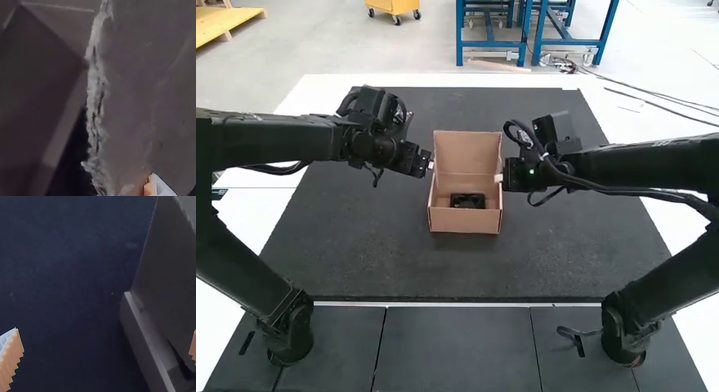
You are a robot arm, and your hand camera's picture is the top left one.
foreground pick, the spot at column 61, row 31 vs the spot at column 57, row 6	The spot at column 57, row 6.
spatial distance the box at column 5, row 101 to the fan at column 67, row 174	6 centimetres.
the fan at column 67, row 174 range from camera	26 centimetres.
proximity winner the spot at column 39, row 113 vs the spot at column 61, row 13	The spot at column 61, row 13.
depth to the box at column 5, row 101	26 centimetres.
